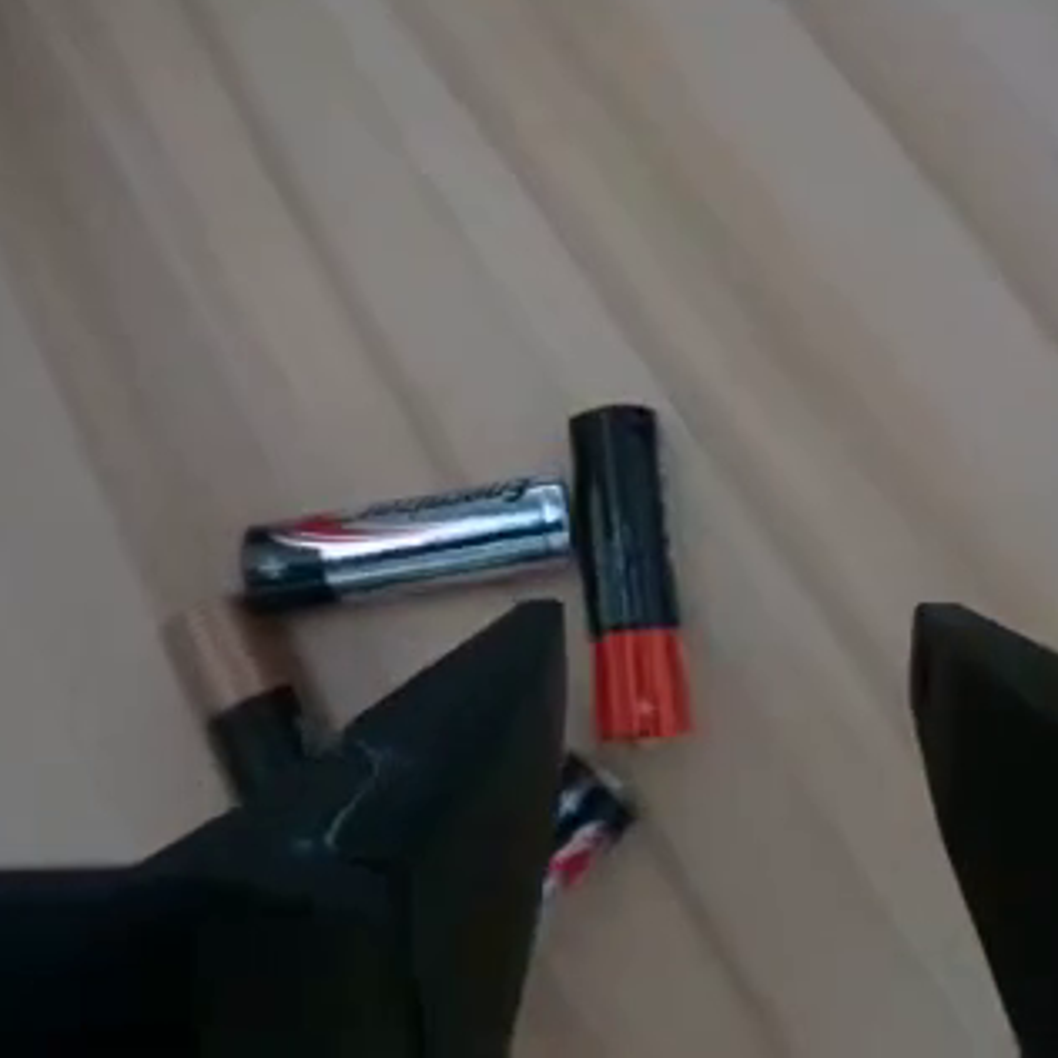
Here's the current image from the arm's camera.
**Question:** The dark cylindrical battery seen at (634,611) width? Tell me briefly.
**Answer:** It measures about 13 mm.

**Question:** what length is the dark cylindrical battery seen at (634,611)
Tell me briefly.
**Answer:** Roughly 48 mm.

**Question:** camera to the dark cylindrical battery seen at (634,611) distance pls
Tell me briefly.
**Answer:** Around 156 mm.

